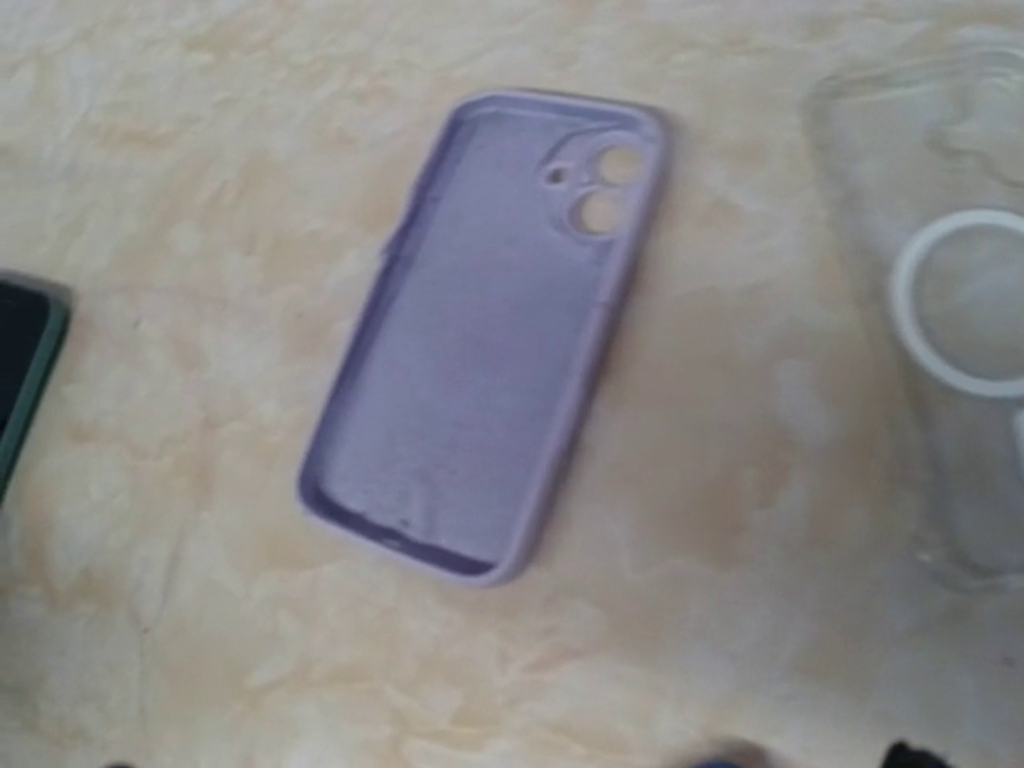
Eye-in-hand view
- the purple case length: 0.151 metres
- larger camera distance the purple case or the green phone: the green phone
